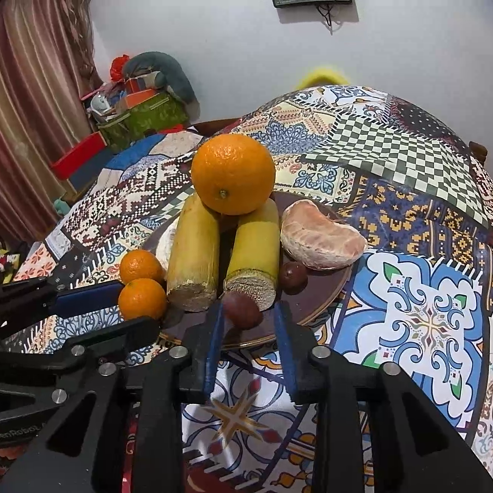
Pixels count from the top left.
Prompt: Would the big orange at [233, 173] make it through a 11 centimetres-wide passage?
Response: yes

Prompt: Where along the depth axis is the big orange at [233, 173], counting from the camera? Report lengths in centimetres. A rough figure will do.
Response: 16 centimetres

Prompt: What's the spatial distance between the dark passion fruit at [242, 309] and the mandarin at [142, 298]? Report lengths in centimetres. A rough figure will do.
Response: 6 centimetres

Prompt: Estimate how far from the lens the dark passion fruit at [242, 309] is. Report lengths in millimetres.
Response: 134 millimetres

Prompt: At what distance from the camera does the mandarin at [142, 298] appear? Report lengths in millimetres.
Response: 134 millimetres

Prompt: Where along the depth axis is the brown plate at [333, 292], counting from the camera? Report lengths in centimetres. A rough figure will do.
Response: 14 centimetres

